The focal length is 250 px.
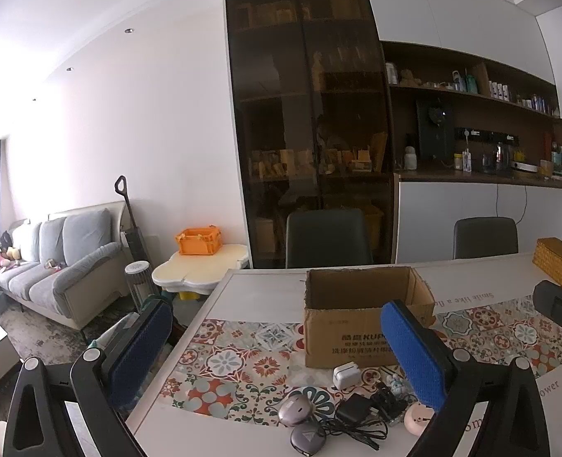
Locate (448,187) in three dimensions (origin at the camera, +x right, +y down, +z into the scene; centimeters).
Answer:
(87.3, -21.4, 110.4)

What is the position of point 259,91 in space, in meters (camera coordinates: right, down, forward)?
(-0.113, -0.740, 1.223)

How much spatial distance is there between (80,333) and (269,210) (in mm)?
1856

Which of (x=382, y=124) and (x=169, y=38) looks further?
(x=169, y=38)

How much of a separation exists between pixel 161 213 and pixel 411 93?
80.48 inches

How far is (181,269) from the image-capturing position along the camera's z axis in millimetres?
1510

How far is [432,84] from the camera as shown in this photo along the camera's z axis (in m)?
1.160

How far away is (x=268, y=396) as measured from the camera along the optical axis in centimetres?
38.7

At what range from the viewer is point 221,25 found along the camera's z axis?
1.399 metres

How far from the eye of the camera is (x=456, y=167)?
1337 millimetres

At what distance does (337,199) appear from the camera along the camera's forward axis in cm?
141.5

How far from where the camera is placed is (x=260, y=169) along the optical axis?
140.5cm

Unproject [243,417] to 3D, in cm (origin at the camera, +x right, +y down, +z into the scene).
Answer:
(-6.2, 32.3, 34.3)

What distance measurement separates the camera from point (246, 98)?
4.082ft

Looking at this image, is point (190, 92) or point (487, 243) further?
point (190, 92)

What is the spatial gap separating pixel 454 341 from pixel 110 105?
2618 millimetres

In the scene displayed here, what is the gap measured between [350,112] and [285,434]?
1364 millimetres

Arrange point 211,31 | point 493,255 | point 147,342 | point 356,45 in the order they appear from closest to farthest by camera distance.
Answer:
point 147,342, point 493,255, point 356,45, point 211,31

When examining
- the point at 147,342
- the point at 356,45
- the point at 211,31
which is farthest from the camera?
the point at 211,31

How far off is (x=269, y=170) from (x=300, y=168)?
7.07 inches

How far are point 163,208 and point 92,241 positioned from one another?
762 millimetres

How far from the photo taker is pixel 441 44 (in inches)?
36.62

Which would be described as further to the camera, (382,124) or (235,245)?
(235,245)
